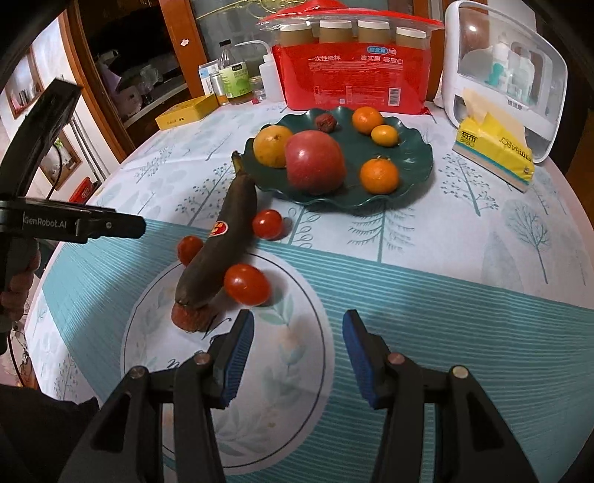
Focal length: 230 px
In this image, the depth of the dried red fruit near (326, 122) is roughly 289 millimeters.
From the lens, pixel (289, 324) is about 162 millimeters away.
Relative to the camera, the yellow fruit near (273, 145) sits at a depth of 234 millimeters.
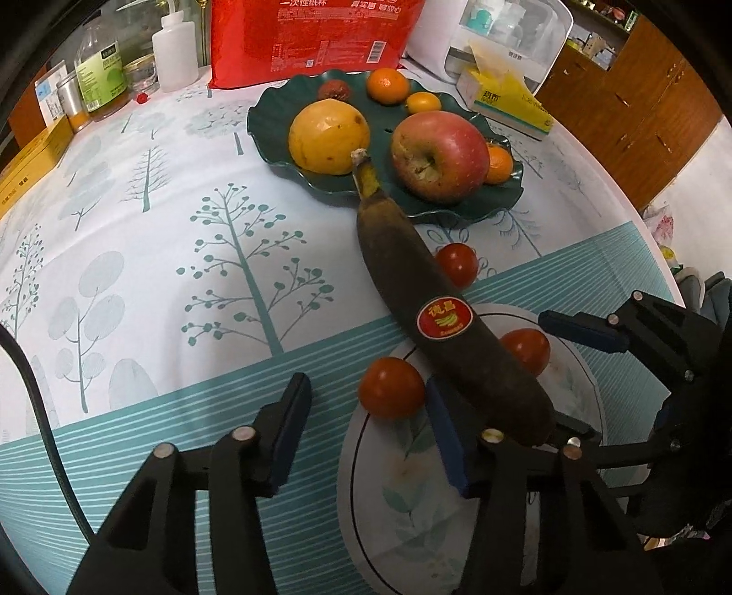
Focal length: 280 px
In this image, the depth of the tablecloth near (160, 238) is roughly 141 millimeters.
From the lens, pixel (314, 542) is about 95 millimeters away.
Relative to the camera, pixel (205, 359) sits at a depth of 120 millimeters.
